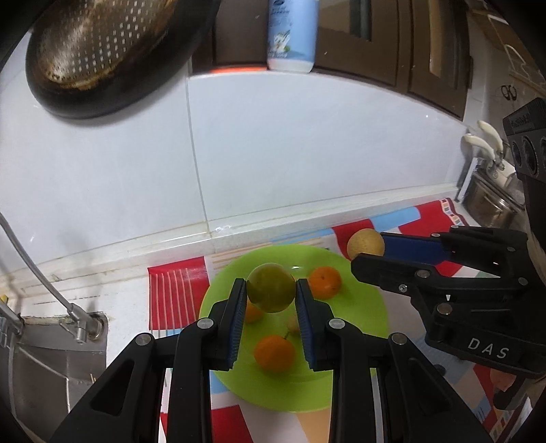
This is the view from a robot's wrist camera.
<question>Can you see whether the spot at pixel (265,335) or the spot at pixel (349,246) is farther from the camera? Answer in a sentence.</question>
<answer>Between the spot at pixel (265,335) and the spot at pixel (349,246), the object deeper in the scene is the spot at pixel (265,335).</answer>
<question>Estimate the true distance between the spot at pixel (131,293) and the spot at pixel (349,246). Answer in a sentence.</question>
<answer>In the real scene, the spot at pixel (131,293) and the spot at pixel (349,246) are separated by 289 millimetres, point to point.</answer>
<question>depth of the spot at pixel (337,235)
Answer in a sentence.</question>
<answer>Looking through the camera, the spot at pixel (337,235) is about 324 millimetres away.</answer>
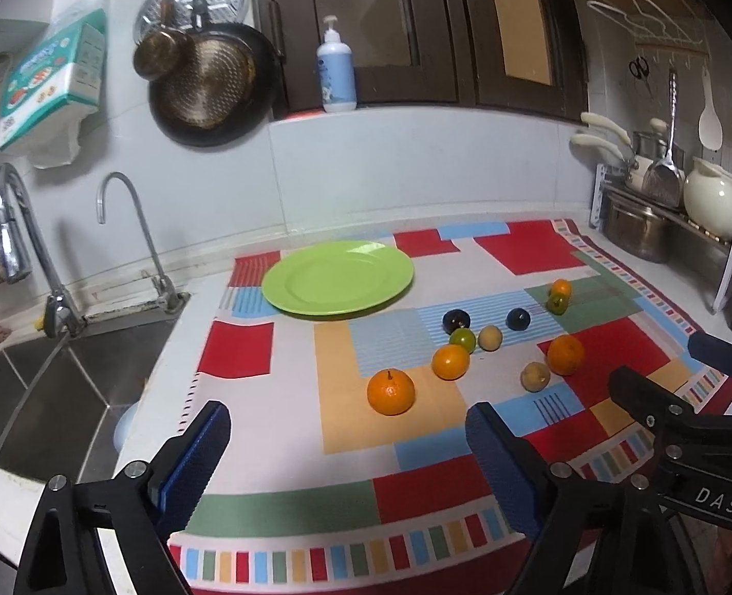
<question>Estimate the true distance between the spot at pixel (210,210) and the spot at pixel (488,492). Answer in a sentence.</question>
<answer>In the real scene, the spot at pixel (210,210) and the spot at pixel (488,492) are separated by 565 millimetres, point to point.</answer>
<question>depth of the spot at pixel (361,55)
Answer in a sentence.</question>
<answer>Looking through the camera, the spot at pixel (361,55) is about 471 millimetres away.</answer>
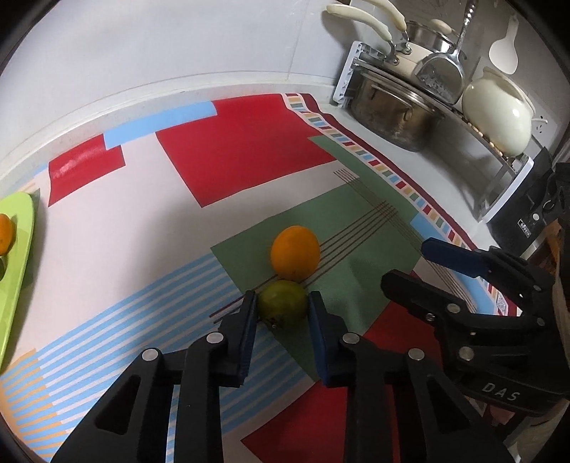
<question>Estimate the true distance between the spot at pixel (263,232) and the spot at pixel (212,268). Answer in a sentence.</question>
<answer>In the real scene, the spot at pixel (263,232) and the spot at pixel (212,268) are separated by 47 millimetres, point to point.</answer>
<question>depth of the spot at pixel (382,110)
Answer in a sentence.</question>
<answer>Looking through the camera, the spot at pixel (382,110) is about 315 millimetres away.</answer>
